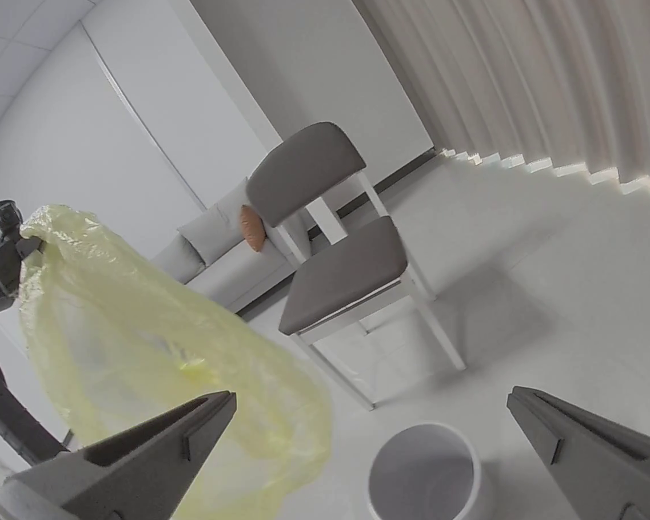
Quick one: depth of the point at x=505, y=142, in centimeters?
150.8 cm
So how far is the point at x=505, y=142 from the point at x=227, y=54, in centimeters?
220.3 cm
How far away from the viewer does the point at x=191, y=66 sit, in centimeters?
208.4 cm
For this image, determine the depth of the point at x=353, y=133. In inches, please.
94.8 in
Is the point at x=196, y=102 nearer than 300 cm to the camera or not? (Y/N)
Y
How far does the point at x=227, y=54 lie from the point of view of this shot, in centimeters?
207.1 cm
